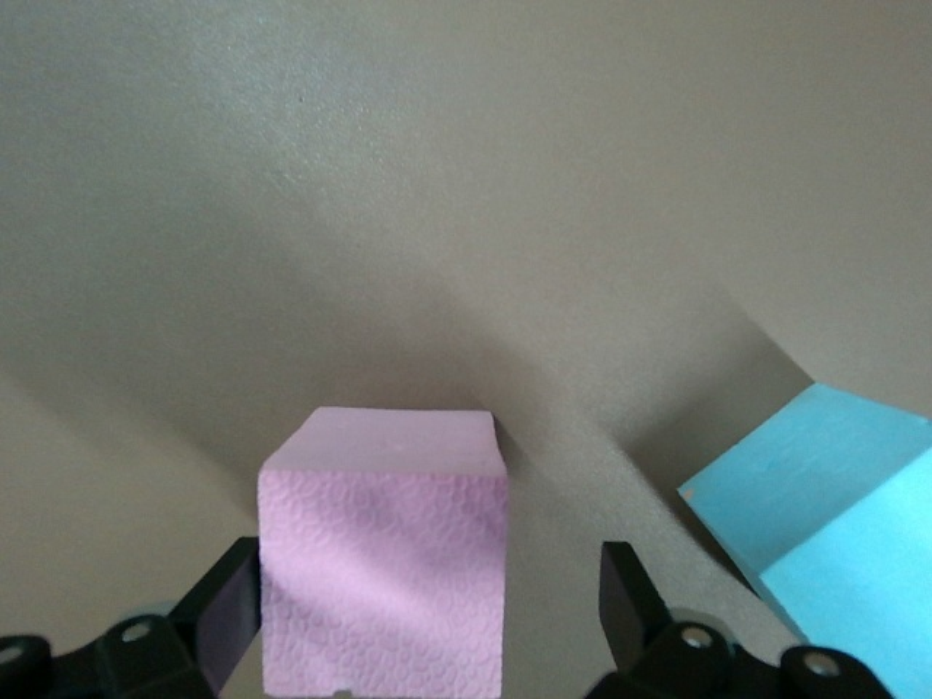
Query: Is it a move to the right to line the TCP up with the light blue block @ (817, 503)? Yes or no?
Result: Yes
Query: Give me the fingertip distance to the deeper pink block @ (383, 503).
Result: 0.046 meters
